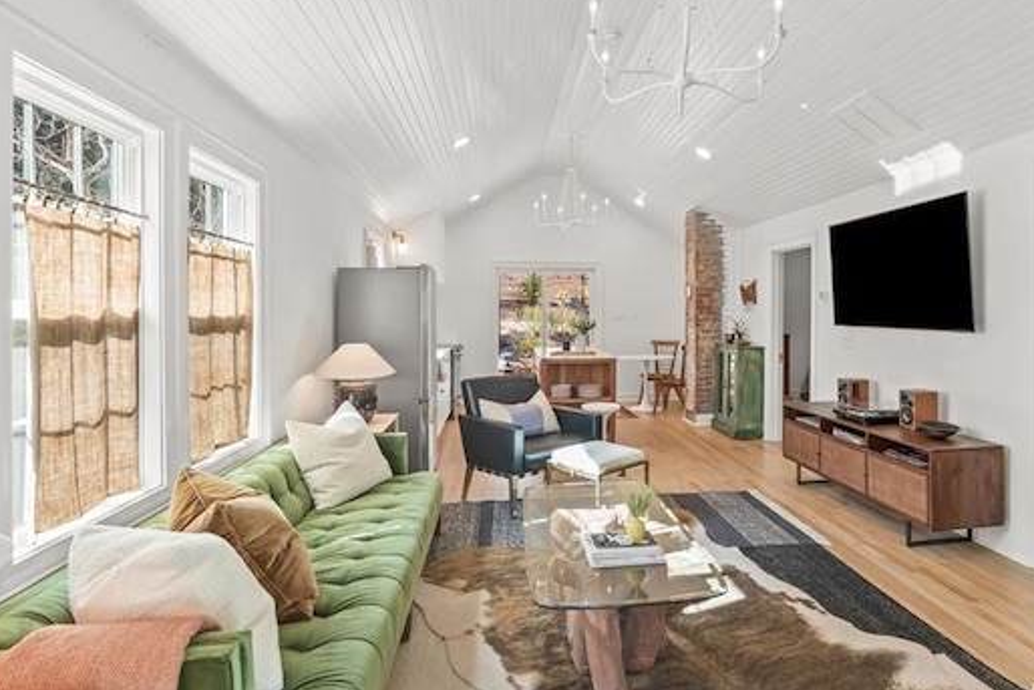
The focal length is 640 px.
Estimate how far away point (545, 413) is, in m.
4.859
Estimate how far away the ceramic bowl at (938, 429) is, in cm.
366.2
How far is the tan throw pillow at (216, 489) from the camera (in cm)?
200.3
